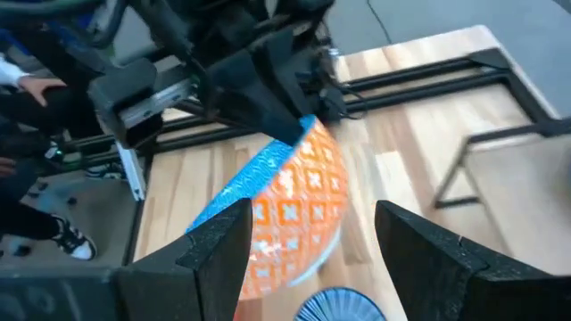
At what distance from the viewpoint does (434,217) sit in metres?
0.441

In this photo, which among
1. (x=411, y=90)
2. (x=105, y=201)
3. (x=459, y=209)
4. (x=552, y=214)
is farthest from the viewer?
(x=105, y=201)

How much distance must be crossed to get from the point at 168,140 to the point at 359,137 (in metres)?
0.401

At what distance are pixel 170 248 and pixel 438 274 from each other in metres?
0.064

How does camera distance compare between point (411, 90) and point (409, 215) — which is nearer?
point (409, 215)

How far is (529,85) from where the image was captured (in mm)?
522

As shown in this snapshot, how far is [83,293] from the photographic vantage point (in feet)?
0.111

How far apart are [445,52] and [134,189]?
70.1cm

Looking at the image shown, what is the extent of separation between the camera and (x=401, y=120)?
546 mm

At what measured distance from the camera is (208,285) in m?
0.062

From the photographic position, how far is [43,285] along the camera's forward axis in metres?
0.034

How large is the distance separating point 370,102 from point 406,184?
0.182 meters

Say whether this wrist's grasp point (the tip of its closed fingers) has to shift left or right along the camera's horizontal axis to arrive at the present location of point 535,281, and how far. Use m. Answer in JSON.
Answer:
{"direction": "right", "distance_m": 0.028}

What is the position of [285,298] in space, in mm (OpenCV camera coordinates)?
(-7, 198, 421)

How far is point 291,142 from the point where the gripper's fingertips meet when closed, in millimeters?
83

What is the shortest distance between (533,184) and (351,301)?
0.239m

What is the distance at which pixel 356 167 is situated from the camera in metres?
0.513

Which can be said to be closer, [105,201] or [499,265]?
[499,265]

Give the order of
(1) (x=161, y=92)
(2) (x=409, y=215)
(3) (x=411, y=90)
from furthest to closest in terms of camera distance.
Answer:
(3) (x=411, y=90) → (1) (x=161, y=92) → (2) (x=409, y=215)

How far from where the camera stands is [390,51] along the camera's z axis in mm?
644

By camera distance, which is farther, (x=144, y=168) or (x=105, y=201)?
(x=105, y=201)

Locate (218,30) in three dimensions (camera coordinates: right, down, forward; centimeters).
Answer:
(-4.0, -7.3, 15.9)

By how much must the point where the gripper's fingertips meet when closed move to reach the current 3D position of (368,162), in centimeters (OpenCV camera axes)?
(13.0, -1.9, 40.4)

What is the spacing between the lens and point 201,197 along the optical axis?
0.545m

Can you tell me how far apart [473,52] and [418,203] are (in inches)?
13.74

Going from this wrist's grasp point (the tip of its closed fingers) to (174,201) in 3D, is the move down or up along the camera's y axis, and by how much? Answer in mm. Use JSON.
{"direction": "down", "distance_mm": 56}

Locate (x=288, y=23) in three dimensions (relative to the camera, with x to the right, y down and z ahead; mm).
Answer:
(-1, -87, 179)
